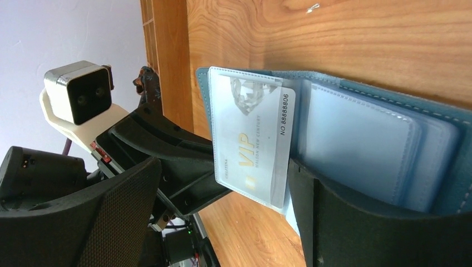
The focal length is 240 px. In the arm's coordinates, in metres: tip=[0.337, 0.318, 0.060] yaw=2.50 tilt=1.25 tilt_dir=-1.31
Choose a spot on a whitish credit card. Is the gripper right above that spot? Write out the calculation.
Whitish credit card: pixel (252, 105)
Going straight down, the gripper lands at: (284, 154)
Gap right in the picture ~ 0.007 m (measured parallel to the ground, though from here the point appears left of the landing spot)
Gap up in the picture ~ 0.037 m
Picture right, in the arm's axes = (cos(yaw), sin(yaw)) = (cos(2.50), sin(2.50)) = (-0.801, 0.598)
Picture up, in the arm's axes = (-sin(yaw), cos(yaw)) = (-0.598, -0.801)
Move = gap right * picture right + gap up * picture up = 0.007 * (-0.801, 0.598) + 0.037 * (-0.598, -0.801) = (-0.028, -0.025) m
Target = tip + move = (0.337, 0.318) + (-0.028, -0.025) = (0.309, 0.293) m
Distance to move = sqrt((-0.028)**2 + (-0.025)**2) = 0.038 m
Lined up (within 0.02 m)? 0.038 >= 0.02, so no
